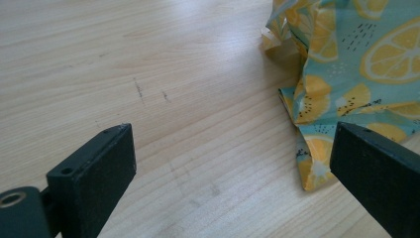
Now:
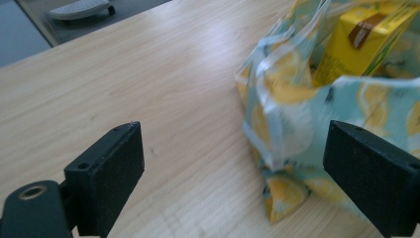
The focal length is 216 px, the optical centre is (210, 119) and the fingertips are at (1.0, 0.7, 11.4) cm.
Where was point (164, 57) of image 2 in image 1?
[190, 9]
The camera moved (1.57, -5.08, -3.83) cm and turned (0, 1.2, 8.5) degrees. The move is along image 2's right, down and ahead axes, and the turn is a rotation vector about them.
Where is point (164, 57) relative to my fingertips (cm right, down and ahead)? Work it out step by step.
Same point in image 1: (190, 9)
Lens distortion: small
Without the rotation = (190, 9) rotated by (0, -1.2, -8.5) degrees = (169, 13)
Parallax in y = 13 - 57 = -44 px
Pixels from centre = 13 - 119 = -106 px
Depth = (focal length × move down - pixels from centre × move ahead) / parallax = (216 × (-5.08) - (-106) × (-3.83)) / (-44) = (-1097.28 - 405.98) / (-44) = -1503.26 / (-44) = 34.2 cm
Right of the camera = (x - centre x) × depth / focal length = (164 - 210) × 34.2 / 216 = -7.3 cm
Down from the camera = (y - centre y) × depth / focal length = (57 - 119) × 34.2 / 216 = -9.8 cm
Offset = (right, down, depth) - fingertips = (-7.3, -9.8, 34.2) - (1.0, 0.7, 11.4) = (-8.3, -10.5, 22.8) cm
Would closing now pinch that exact spot? no
